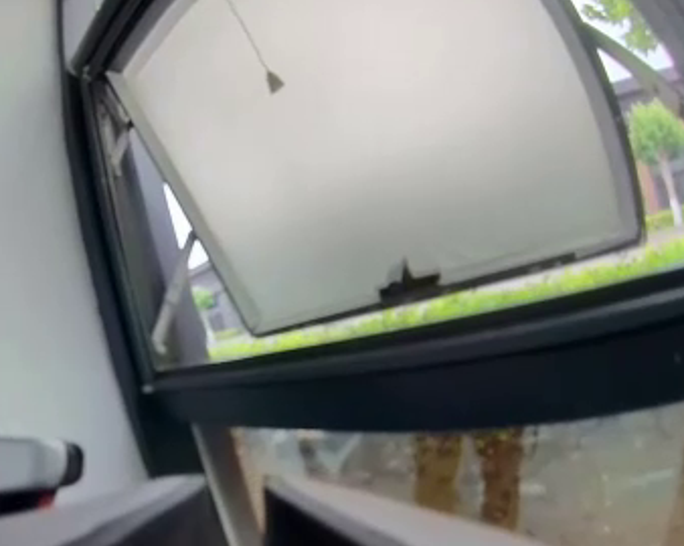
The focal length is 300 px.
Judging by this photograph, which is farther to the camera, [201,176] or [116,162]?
[201,176]

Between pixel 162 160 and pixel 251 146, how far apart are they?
0.233 m

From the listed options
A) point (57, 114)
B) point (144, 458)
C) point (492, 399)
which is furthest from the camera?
point (57, 114)

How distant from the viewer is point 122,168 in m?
0.552

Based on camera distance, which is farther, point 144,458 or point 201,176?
point 201,176

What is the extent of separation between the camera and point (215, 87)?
0.570 m

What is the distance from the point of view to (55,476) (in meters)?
0.074

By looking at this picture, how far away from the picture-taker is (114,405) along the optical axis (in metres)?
0.426

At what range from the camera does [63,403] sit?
0.339 m

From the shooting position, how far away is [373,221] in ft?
1.957

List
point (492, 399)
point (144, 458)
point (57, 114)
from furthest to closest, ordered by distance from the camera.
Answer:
point (57, 114) → point (144, 458) → point (492, 399)

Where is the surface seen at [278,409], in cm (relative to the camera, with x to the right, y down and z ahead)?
(-7.0, 16.5, 34.3)

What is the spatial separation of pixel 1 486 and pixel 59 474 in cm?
2.8

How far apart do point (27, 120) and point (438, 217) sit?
0.857 metres

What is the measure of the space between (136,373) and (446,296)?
1.912ft

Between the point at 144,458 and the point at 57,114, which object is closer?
the point at 144,458

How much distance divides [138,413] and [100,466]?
0.128 metres

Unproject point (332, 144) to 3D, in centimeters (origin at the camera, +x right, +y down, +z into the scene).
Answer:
(-0.8, -23.2, 56.4)

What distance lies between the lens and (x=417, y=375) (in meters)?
0.275

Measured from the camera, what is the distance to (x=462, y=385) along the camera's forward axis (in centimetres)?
26.2

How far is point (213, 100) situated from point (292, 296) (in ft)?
1.531

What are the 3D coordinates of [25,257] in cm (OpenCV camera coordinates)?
(-54.5, -5.7, 35.4)

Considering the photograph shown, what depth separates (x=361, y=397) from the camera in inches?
11.74
